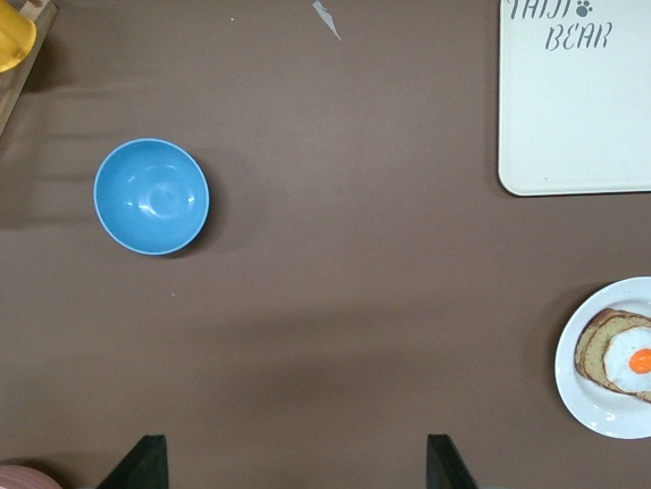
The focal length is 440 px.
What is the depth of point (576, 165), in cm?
56.6
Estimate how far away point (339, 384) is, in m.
0.60
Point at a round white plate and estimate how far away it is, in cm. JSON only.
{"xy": [595, 404], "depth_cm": 59.4}
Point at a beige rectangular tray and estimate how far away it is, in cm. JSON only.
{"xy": [590, 125], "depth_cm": 56.0}
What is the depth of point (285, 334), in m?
0.59
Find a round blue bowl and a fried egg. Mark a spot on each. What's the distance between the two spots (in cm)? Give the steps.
Round blue bowl: pixel (151, 197), depth ≈ 55.2 cm
Fried egg: pixel (636, 359), depth ≈ 55.2 cm
Gap across the image ≈ 64.7 cm
Depth gap = 55.2 - 55.2 = 0.0 cm
Straight-line distance = sqrt(gap across the image^2 + depth gap^2) = sqrt(64.7^2 + 0.0^2) = 64.7 cm
